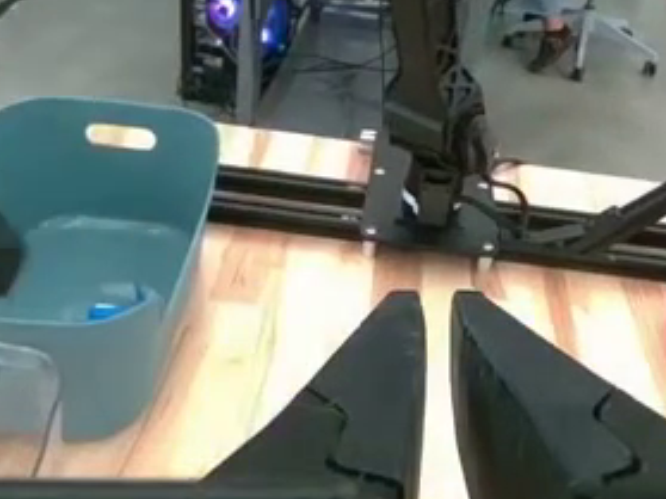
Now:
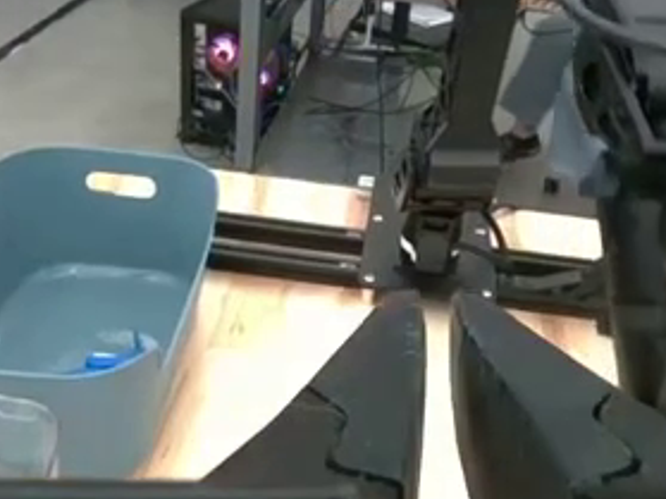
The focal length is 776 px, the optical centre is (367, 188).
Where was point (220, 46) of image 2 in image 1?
[221, 2]
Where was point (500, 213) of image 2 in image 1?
[502, 168]
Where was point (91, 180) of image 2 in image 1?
[92, 132]
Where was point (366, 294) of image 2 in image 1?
[367, 247]
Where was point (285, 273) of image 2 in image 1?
[286, 225]
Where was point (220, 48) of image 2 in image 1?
[221, 4]
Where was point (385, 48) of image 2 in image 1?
[387, 5]
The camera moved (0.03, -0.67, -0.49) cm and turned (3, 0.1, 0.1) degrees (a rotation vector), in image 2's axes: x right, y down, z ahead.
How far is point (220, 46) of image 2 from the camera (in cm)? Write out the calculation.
Match in image 1: (221, 2)
Lens distortion: small
Without the rotation = (221, 2) rotated by (-3, -0.1, -0.1) degrees = (221, 45)
Shift in x = 221 - 220 = 1 px, too small to triangulate
Estimated depth ~ 240.3 cm
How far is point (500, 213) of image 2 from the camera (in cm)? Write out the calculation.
Match in image 1: (502, 168)
Lens distortion: small
Without the rotation = (502, 168) rotated by (-3, -0.1, -0.1) degrees = (501, 208)
Shift in y = 208 - 213 = -5 px, too small to triangulate
Estimated depth ~ 85.6 cm
